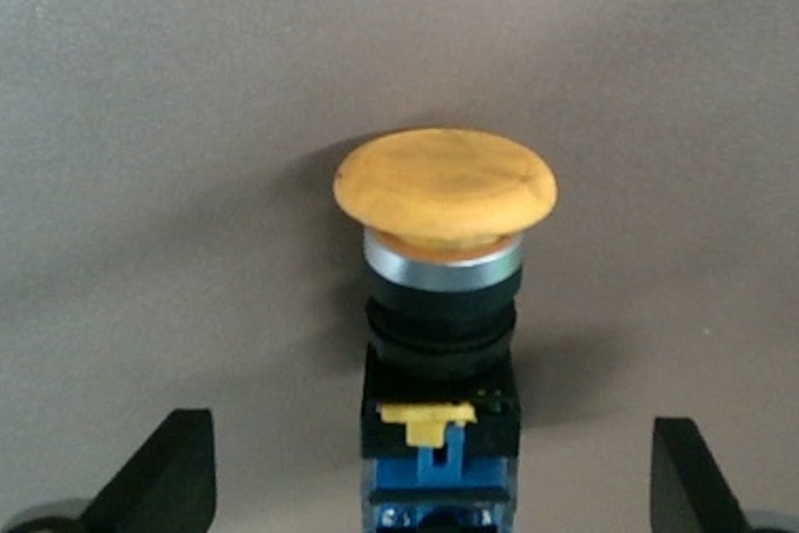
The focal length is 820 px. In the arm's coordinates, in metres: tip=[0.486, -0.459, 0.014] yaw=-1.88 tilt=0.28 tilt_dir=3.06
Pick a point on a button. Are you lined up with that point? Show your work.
Button: pixel (442, 320)
Going straight down, the gripper lands at: (432, 469)
Offset right in the image ≈ 0.004 m
Offset up in the image ≈ 0.041 m
Image right, in the arm's axes = (cos(yaw), sin(yaw)) = (cos(-1.88), sin(-1.88)) = (-0.304, -0.953)
Image up, in the arm's axes = (-sin(yaw), cos(yaw)) = (0.953, -0.304)
Move = offset right × image right + offset up × image up = 0.004 × (-0.304, -0.953) + 0.041 × (0.953, -0.304) = (0.038, -0.016) m
New position = tip + move = (0.486, -0.459) + (0.038, -0.016) = (0.524, -0.475) m
Length of the move = √(0.038² + (-0.016)²) = 0.041 m
Lined up (within 0.02 m)? 0.041 ≥ 0.02, so no
